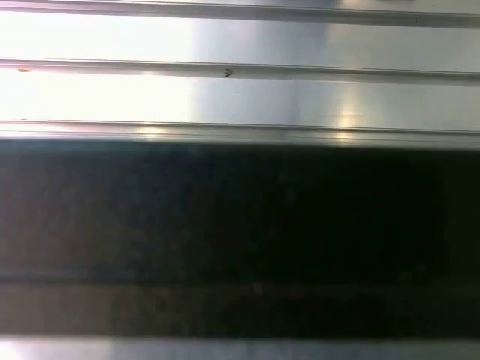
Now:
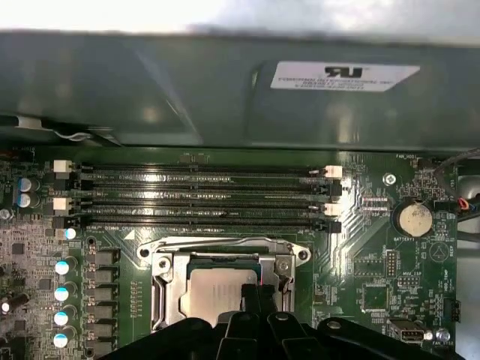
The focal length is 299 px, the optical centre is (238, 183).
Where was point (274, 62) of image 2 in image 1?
moved
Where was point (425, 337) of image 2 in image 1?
out of view
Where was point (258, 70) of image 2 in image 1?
moved
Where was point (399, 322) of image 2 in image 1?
out of view
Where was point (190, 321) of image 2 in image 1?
out of view
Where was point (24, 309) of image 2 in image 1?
out of view
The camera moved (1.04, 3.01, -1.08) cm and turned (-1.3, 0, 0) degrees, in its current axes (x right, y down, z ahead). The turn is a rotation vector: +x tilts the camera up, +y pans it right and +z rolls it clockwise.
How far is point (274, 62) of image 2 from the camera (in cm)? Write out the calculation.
Match in image 1: it moved, so can't triangulate
Depth by eye ≈ 6.2 cm
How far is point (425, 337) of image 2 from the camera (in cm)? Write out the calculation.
Match in image 1: out of view, so can't triangulate
Depth by eye ≈ 16.8 cm
